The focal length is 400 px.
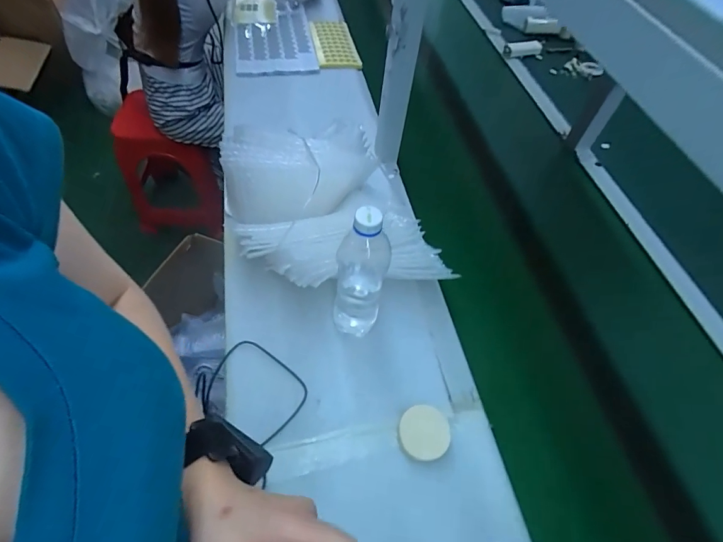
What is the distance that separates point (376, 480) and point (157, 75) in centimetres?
123.8

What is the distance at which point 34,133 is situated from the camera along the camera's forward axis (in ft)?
0.658

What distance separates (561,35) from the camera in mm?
1175

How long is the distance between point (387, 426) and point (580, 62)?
109.7 centimetres

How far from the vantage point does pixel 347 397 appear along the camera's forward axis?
0.536m

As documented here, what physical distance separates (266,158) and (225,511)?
1.592 feet

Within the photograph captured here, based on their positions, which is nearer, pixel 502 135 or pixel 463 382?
pixel 463 382

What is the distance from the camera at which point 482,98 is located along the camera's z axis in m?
1.133

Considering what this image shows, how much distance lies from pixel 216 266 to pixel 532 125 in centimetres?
93.5

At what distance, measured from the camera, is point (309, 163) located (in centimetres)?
59.8

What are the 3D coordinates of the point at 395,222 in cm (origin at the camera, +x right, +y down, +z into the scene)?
(5.5, -7.8, 63.9)

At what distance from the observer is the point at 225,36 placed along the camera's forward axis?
3.550ft

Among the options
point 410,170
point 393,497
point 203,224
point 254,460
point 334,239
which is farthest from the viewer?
point 203,224

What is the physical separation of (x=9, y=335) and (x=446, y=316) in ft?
1.710

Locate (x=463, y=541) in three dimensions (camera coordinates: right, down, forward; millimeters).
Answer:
(110, 290, 426)

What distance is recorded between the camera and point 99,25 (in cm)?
168.0

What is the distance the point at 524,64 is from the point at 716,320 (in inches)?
31.22

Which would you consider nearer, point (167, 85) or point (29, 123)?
point (29, 123)

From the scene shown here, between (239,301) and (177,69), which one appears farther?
(177,69)

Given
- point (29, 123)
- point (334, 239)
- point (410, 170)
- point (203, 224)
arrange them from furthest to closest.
point (203, 224) → point (410, 170) → point (334, 239) → point (29, 123)

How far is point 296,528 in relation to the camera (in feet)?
0.804

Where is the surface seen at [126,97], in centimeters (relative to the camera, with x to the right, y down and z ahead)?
(-84.4, -62.3, 142.5)

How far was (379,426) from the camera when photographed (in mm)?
513
